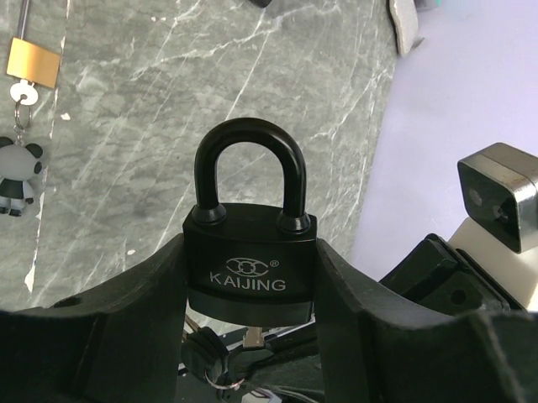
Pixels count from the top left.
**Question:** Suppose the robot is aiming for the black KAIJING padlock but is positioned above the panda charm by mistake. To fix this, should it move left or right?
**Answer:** right

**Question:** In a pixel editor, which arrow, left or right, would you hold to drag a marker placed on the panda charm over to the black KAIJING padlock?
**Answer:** right

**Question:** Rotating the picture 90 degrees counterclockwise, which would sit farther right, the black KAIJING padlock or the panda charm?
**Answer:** the black KAIJING padlock

